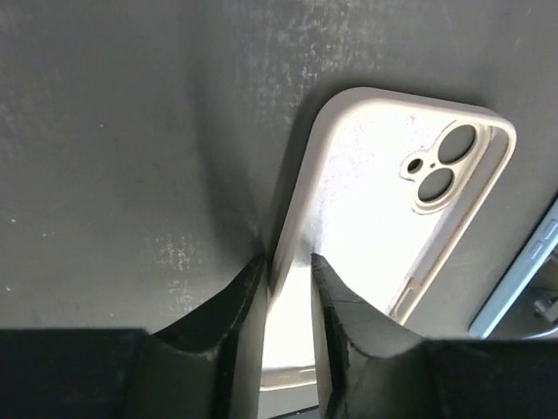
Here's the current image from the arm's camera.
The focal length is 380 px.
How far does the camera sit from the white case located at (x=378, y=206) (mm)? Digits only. 143
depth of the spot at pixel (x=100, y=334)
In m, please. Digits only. 0.035
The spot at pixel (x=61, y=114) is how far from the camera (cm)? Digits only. 9.5
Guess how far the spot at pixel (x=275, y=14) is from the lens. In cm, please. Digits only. 9.6
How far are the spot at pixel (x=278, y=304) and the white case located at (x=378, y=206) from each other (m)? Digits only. 0.058
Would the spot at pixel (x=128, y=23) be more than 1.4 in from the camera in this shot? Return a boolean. true
